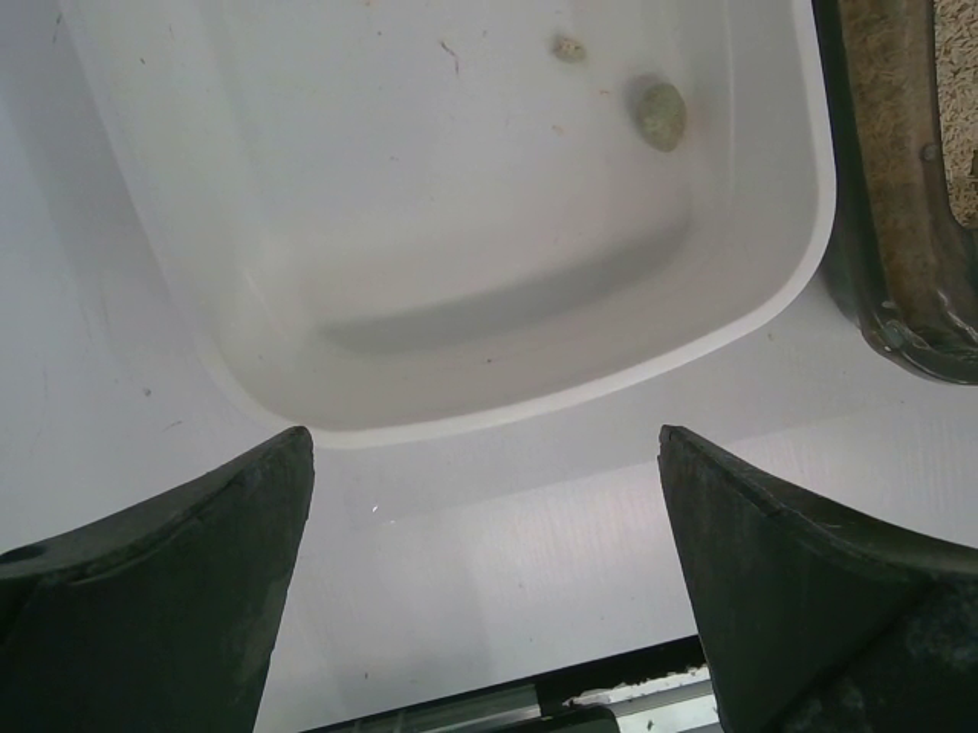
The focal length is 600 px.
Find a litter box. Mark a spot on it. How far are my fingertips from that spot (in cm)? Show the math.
Where the fingertips would meet: pixel (484, 441), depth ≈ 14.9 cm
Litter box: pixel (422, 232), depth ≈ 31.3 cm
Ahead = object depth - fingertip depth = 31.3 - 14.9 = 16.4 cm
Right of the fingertips ≈ -3.5 cm
Down from the fingertips ≈ -8.9 cm
Total distance = √(ahead² + right² + down²) = √(16.4² + (-3.5)² + (-8.9)²) = 19.0 cm
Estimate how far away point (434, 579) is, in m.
0.338
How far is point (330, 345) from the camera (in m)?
0.316
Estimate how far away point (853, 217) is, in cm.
27.2
